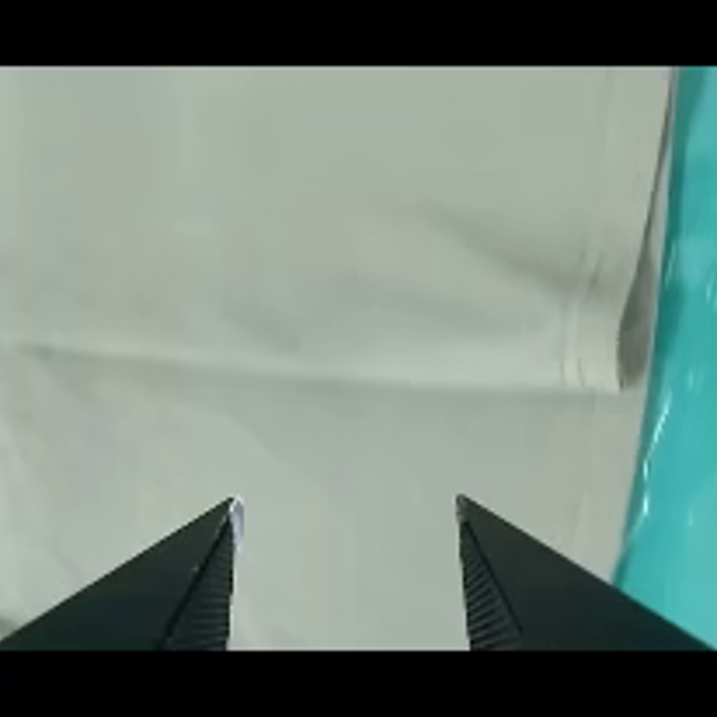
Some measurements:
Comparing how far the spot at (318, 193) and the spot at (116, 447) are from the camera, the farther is the spot at (116, 447).
